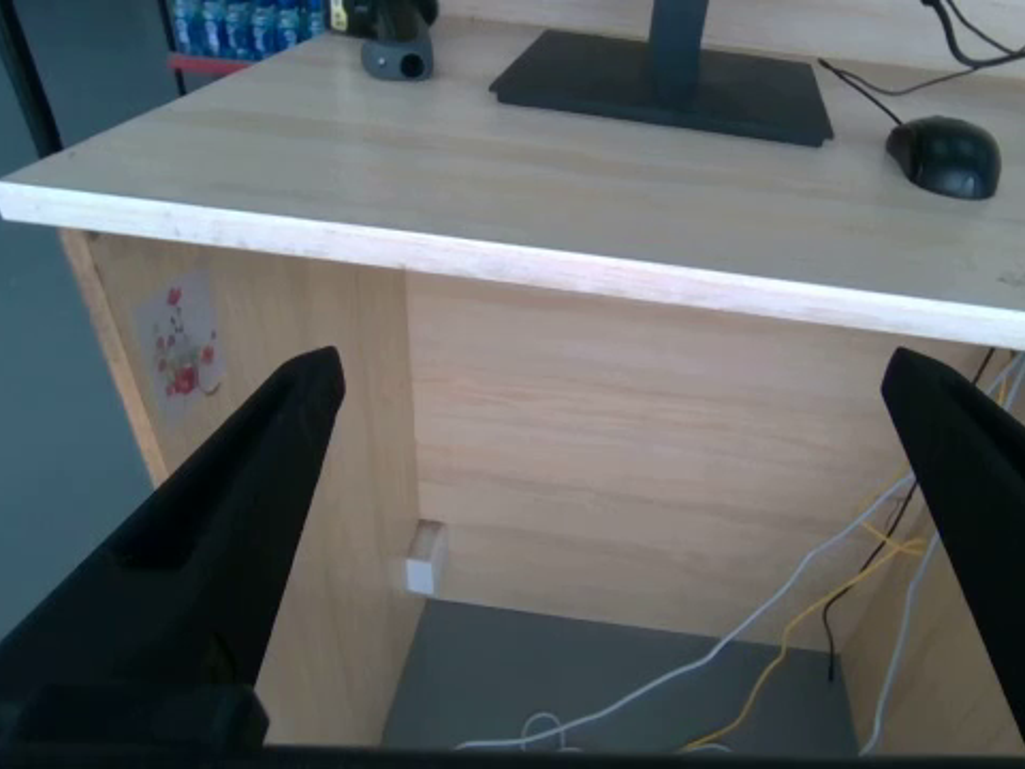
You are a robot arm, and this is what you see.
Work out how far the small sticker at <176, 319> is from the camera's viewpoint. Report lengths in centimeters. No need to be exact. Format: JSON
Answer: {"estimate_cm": 44}
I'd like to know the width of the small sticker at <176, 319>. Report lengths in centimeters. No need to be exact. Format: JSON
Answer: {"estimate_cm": 5}
